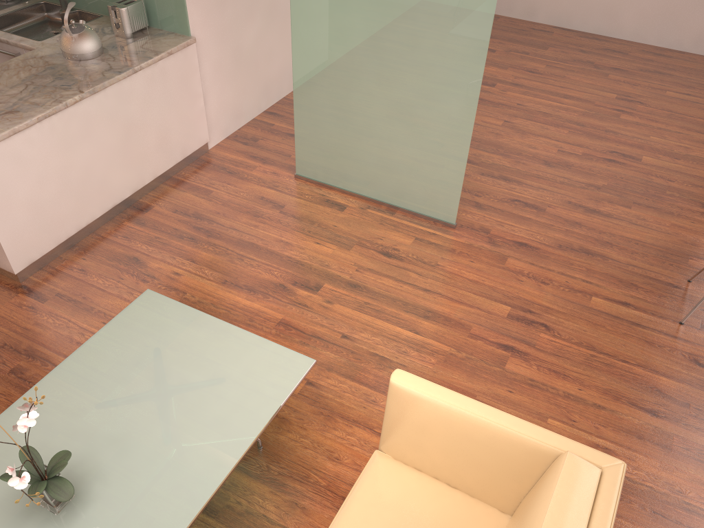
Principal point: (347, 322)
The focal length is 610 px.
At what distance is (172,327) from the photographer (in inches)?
108

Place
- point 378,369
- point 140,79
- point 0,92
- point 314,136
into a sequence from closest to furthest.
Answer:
1. point 378,369
2. point 0,92
3. point 140,79
4. point 314,136

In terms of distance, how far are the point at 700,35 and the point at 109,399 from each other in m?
7.28

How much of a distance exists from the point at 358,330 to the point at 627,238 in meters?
2.14

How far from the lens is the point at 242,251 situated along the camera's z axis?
4034 mm

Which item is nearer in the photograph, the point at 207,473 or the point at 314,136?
the point at 207,473

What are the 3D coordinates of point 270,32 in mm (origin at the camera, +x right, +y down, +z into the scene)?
(-653, -2467, 5157)

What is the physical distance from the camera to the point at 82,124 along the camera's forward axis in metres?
3.72

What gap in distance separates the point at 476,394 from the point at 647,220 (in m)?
2.23

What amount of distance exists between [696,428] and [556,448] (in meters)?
1.52

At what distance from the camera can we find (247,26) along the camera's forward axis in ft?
15.9

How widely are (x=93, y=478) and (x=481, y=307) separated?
241 centimetres

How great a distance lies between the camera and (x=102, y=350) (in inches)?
103

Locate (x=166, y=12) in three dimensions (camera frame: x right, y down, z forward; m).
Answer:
(-1.27, -2.19, 4.28)

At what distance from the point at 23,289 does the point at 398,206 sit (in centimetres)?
254

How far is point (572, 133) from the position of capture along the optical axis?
17.6ft

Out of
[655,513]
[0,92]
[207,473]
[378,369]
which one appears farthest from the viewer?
[0,92]

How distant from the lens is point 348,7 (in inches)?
144

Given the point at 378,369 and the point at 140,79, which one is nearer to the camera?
the point at 378,369

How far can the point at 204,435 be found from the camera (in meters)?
2.34

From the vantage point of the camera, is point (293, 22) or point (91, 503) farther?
point (293, 22)

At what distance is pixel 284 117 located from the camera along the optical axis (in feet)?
17.7

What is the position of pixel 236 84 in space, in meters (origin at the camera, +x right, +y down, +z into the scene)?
(-0.91, -1.96, 4.99)
